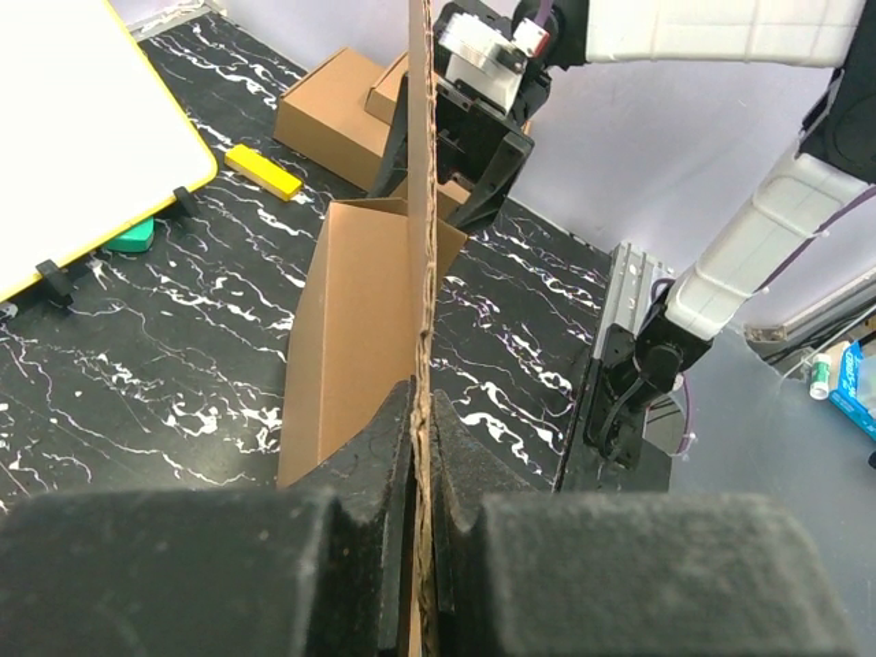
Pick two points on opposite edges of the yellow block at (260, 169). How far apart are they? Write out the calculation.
Physical size ≈ 9.1 cm
Opposite edges: (228, 150), (296, 192)
Apparent size = √((296 − 228)² + (192 − 150)²) = 80 px
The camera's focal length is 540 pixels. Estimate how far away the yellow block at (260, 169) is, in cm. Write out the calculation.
Depth = focal length × physical size ÷ apparent size = 540 × 9.1 ÷ 80 = 61.4 cm
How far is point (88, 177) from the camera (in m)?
0.48
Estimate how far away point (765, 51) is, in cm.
37.7
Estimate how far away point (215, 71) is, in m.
0.71
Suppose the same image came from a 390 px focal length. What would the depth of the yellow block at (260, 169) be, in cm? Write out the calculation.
Depth = focal length × physical size ÷ apparent size = 390 × 9.1 ÷ 80 = 44.4 cm
